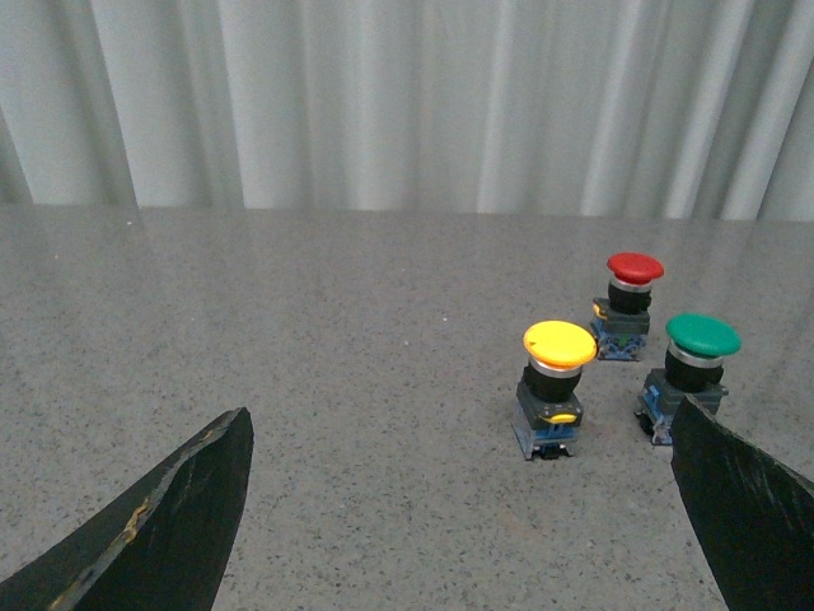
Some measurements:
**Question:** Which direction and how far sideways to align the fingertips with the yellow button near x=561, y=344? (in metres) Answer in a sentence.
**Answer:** The sideways correction needed to align the end effector with the yellow button near x=561, y=344 is 0.07 metres right.

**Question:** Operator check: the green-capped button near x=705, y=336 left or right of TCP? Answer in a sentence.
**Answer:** The lateral correction needed for the green-capped button near x=705, y=336 is to the right.

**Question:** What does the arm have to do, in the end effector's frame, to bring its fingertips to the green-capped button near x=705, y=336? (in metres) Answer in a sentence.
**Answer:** It's 0.16 metres right, 0.08 metres down and 0.16 metres forward in the gripper's frame.

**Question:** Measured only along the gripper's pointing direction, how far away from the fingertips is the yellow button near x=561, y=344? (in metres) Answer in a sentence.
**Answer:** Looking down the gripper's axis, the fingertips are behind the yellow button near x=561, y=344 by 0.15 metres.

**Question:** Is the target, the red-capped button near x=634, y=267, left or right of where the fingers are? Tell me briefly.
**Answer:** The red-capped button near x=634, y=267 lies to the gripper's right.

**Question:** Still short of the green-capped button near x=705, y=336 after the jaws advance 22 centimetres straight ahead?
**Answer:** no

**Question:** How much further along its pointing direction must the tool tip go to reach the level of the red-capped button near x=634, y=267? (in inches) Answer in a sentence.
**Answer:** Ignoring sideways offset, the red-capped button near x=634, y=267 is ahead of the fingertips along the approach axis by 10 inches.

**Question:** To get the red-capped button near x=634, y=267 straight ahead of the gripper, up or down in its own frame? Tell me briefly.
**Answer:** Shift down.

